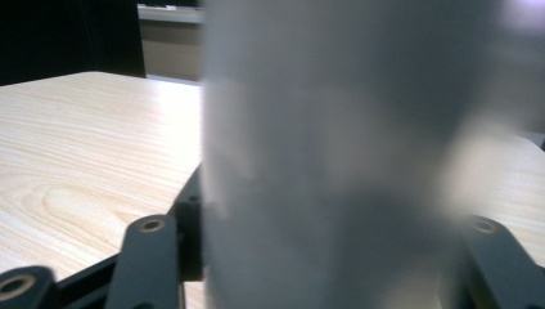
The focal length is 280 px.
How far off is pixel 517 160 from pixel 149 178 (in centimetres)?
40.3

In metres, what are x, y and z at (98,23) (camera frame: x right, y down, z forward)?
(-0.688, -0.517, 1.098)

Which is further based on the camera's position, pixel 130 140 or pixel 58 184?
pixel 130 140

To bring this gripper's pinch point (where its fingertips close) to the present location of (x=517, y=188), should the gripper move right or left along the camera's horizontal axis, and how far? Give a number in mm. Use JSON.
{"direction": "right", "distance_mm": 228}

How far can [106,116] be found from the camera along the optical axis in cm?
36.9

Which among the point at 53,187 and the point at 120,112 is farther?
the point at 120,112

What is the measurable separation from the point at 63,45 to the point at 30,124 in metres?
0.90

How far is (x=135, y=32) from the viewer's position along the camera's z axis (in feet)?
4.12

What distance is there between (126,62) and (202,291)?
4.400 ft

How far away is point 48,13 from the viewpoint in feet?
3.12

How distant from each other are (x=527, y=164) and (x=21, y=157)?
535mm

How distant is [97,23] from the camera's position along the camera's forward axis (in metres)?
1.09

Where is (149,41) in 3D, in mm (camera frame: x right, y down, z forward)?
(-778, -715, 1769)

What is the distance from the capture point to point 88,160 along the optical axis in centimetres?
26.9

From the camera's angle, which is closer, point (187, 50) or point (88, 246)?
point (88, 246)

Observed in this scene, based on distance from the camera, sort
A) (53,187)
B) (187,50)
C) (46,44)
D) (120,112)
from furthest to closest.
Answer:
(187,50), (46,44), (120,112), (53,187)

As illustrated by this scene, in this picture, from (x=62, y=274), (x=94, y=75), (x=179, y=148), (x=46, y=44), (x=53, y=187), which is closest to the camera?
(x=62, y=274)

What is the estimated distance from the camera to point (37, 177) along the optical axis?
0.788 feet

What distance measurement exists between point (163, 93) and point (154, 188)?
0.953ft

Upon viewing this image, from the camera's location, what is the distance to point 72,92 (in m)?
0.46

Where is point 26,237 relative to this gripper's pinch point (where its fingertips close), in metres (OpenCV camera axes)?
(-0.167, 0.047, 0.067)

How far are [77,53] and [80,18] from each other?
4.98 inches

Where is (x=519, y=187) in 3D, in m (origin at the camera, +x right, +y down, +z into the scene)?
(0.242, 0.032, 0.271)

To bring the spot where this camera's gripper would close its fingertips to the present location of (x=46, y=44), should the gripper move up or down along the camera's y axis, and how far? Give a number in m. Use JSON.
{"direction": "up", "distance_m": 0.389}

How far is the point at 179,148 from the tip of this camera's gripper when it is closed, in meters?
0.22

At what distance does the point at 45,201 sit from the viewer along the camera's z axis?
0.695 ft

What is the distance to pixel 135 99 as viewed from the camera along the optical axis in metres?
0.44
